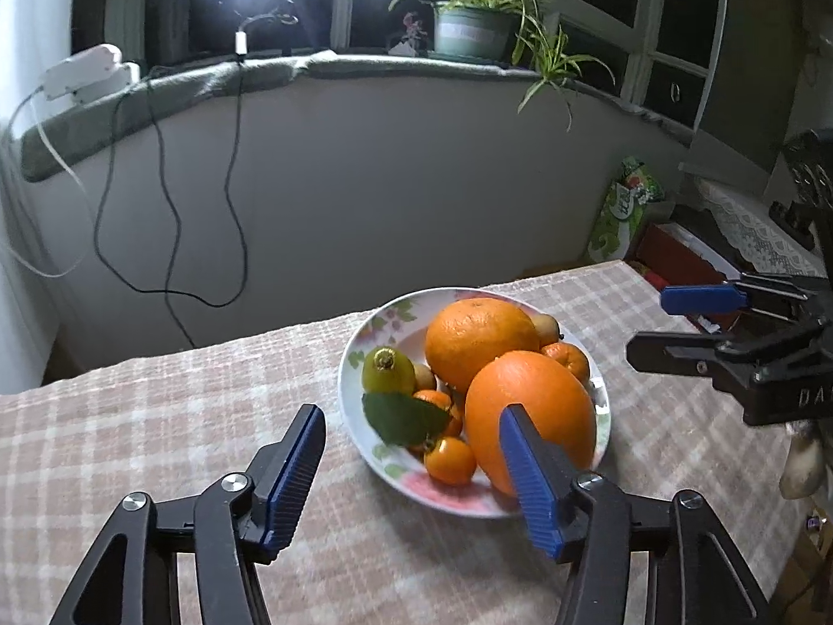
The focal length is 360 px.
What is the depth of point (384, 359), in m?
0.199
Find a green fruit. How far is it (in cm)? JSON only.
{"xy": [388, 368], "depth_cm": 19.8}
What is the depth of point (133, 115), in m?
0.295
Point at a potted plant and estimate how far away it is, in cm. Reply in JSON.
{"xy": [479, 14], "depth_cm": 43.2}
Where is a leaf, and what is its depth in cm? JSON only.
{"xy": [404, 421], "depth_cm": 18.0}
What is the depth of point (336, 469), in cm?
20.1
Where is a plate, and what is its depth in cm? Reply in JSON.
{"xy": [401, 323], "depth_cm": 26.1}
